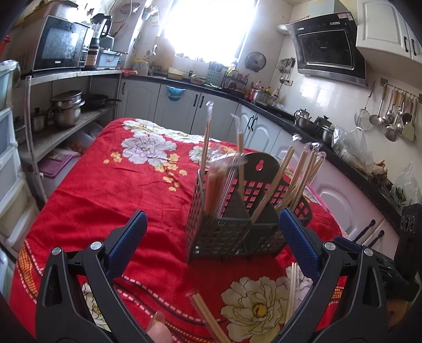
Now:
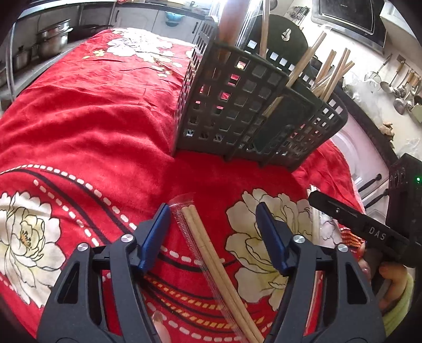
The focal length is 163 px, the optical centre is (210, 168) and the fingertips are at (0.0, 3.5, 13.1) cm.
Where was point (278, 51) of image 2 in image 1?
[255, 179]
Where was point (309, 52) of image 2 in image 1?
[280, 171]
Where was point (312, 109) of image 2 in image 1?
[276, 227]
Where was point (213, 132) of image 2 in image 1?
[211, 250]
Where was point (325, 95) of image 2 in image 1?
[295, 201]
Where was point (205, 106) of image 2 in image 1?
[204, 241]
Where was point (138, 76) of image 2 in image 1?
[154, 193]
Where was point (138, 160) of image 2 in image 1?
[167, 267]
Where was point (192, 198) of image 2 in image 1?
[198, 289]
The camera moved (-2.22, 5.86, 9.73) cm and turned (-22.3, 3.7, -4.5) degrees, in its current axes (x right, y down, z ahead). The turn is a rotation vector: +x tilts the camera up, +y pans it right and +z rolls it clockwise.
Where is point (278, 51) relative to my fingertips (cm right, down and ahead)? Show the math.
Same point in image 1: (255, 179)
Lens distortion: too large to triangulate
Depth by eye ≈ 13.6 cm
Right of the camera ≈ 7.6 cm
Down from the camera ≈ -13.1 cm
From the fingertips = (right, down, depth) - fingertips = (7.6, -13.1, 13.6) - (0.0, 3.5, 13.1) = (7.6, -16.6, 0.5) cm
Would the fingertips close on that exact spot? no
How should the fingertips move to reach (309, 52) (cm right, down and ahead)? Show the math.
Same point in image 1: (280, 171)
Lens distortion: too large to triangulate
Depth by eye ≈ 12.3 cm
Right of the camera ≈ 11.2 cm
Down from the camera ≈ -13.1 cm
From the fingertips = (right, down, depth) - fingertips = (11.2, -13.1, 12.3) - (0.0, 3.5, 13.1) = (11.2, -16.6, -0.8) cm
Would the fingertips close on that exact spot? no
